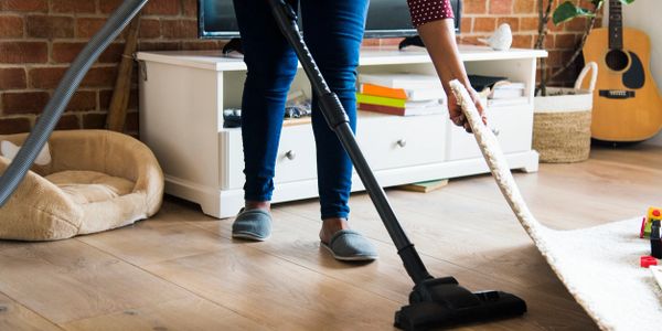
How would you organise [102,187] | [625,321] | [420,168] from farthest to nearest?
[420,168] > [102,187] > [625,321]

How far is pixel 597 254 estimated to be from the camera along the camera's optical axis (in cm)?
185

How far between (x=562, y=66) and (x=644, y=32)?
37 centimetres

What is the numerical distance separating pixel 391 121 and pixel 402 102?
75 mm

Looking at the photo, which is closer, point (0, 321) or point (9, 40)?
point (0, 321)

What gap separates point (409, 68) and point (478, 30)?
581 millimetres

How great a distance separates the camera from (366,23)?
3.01 metres

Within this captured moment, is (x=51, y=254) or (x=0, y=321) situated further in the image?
(x=51, y=254)

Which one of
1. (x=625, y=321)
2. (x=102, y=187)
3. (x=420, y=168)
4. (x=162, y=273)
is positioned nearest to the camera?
(x=625, y=321)

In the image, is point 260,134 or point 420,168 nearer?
point 260,134

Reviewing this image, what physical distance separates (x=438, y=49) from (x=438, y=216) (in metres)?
1.03

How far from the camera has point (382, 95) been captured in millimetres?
2906

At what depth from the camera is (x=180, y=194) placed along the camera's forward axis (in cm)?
260

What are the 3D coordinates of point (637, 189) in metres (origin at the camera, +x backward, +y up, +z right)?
(-2.98, -0.08, 0.98)

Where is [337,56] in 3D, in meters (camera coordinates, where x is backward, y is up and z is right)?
(-1.95, 0.23, 0.01)

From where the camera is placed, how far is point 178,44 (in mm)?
2840

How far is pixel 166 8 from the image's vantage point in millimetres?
2789

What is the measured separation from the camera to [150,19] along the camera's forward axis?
9.07 ft

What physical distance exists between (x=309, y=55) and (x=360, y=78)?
1415 mm

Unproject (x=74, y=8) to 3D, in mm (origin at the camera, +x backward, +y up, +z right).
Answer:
(-2627, 444, -725)

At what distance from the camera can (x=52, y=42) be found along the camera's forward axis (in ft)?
8.55

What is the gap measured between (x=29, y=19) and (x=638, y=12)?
2610 mm

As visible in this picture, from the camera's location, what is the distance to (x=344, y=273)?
76.2 inches
